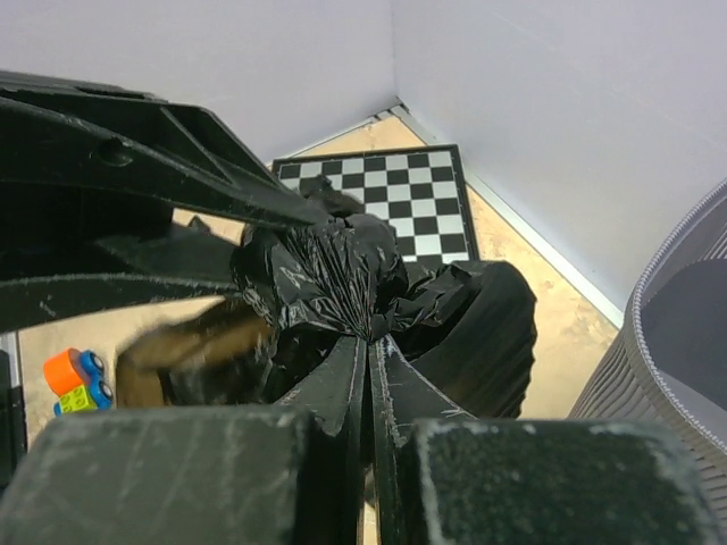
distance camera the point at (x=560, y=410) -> 510 mm
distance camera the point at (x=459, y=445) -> 32 mm
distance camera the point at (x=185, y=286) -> 162 mm
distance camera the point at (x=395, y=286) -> 156 mm
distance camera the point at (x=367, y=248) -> 155 mm
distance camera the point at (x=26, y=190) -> 127 mm
